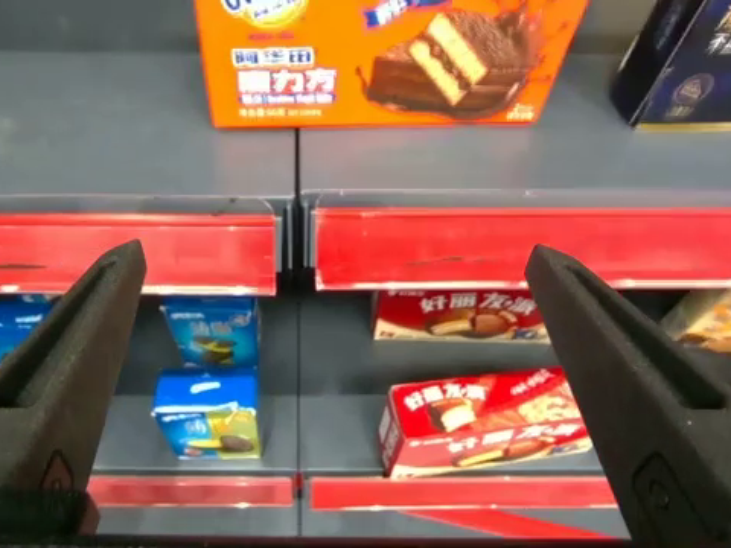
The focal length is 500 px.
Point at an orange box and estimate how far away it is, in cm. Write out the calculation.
Location: (314, 61)
Edges: (204, 63), (559, 63)
Span in pixels = 559 - 204 = 355 px
True span ~ 17.7 cm
Distance from the camera = focal length * true span / span in pixels = 500 * 17.7 / 355 = 24.9 cm
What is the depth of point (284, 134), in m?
0.27
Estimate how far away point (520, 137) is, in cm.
27.0
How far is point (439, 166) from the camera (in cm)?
25.5
